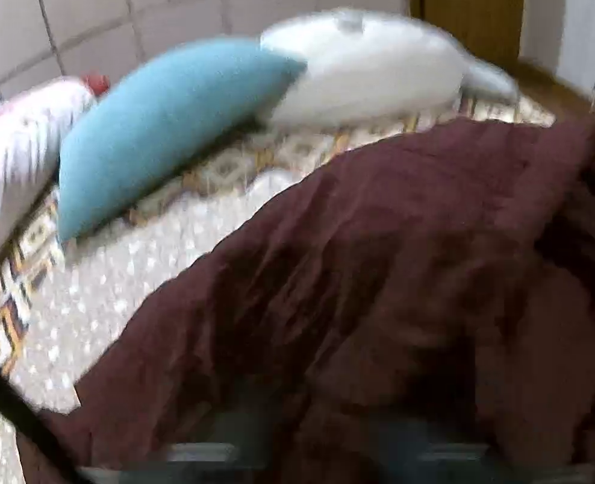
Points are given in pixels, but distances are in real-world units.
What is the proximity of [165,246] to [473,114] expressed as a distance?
1.816 ft

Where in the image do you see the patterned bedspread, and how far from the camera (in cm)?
(138, 257), 42.5 cm

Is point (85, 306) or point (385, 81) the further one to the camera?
point (385, 81)

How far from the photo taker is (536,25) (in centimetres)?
205.3

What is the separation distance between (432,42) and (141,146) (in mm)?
494

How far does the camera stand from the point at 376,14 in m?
1.57

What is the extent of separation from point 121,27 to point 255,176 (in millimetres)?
1497

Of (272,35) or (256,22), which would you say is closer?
(272,35)

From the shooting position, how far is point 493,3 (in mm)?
2036

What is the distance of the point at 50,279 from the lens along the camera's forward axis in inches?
16.99

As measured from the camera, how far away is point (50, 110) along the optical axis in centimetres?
66.5

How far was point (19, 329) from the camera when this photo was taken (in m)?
0.38

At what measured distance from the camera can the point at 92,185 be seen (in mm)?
456

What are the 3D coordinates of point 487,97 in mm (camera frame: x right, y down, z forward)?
(366, -297, 627)

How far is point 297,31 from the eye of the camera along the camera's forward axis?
0.56 m

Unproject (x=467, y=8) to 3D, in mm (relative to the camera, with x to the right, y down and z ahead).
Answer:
(1143, -1717, 2059)

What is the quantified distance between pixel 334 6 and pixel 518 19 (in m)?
1.74

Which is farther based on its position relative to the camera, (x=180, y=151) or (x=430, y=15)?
(x=430, y=15)
